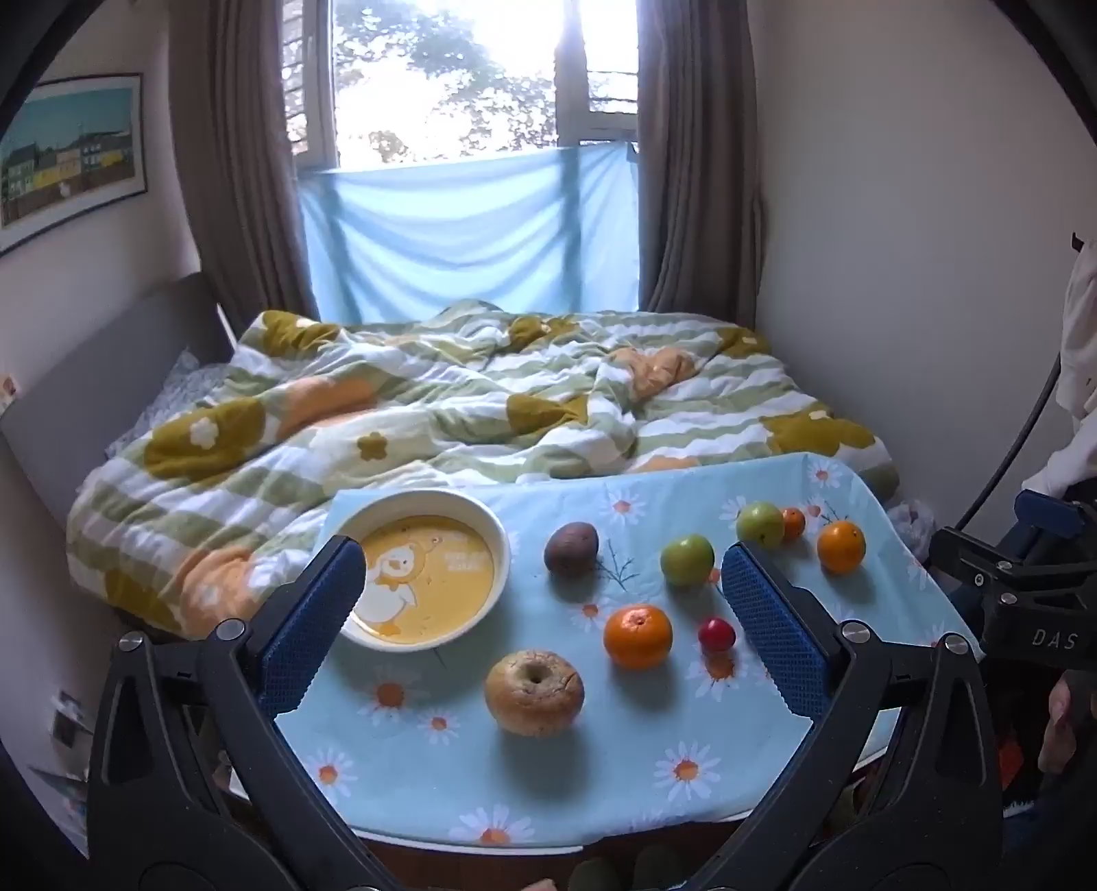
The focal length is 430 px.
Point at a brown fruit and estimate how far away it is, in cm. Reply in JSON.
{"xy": [571, 547], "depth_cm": 38.2}
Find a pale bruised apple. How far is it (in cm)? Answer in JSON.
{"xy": [535, 693], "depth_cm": 24.3}
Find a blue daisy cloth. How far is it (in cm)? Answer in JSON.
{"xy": [522, 775], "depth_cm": 23.2}
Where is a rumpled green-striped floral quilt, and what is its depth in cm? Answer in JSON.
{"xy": [446, 405], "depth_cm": 92.2}
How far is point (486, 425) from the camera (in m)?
0.87
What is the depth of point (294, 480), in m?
0.73
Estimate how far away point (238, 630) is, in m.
0.06
